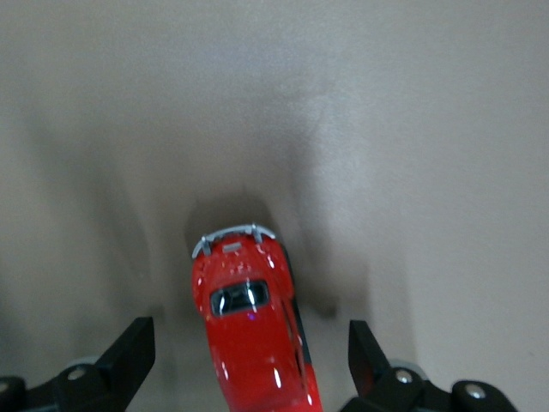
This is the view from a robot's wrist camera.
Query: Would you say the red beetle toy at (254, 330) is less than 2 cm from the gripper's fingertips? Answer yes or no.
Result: No
